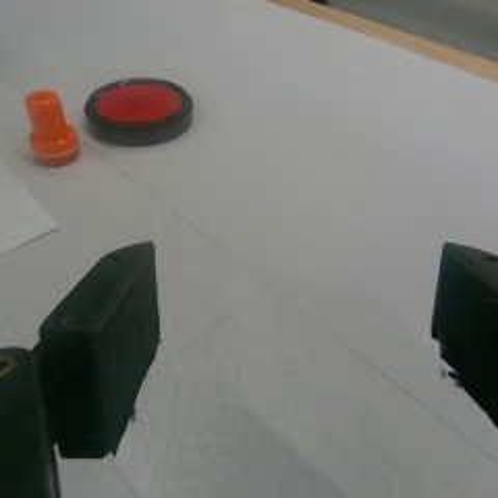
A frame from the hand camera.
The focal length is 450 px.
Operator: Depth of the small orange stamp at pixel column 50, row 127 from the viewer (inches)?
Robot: I'd estimate 9.7in.
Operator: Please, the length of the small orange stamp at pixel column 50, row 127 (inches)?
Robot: Roughly 1.6in.
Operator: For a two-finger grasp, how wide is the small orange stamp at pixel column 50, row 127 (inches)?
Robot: The small orange stamp at pixel column 50, row 127: about 0.8in.
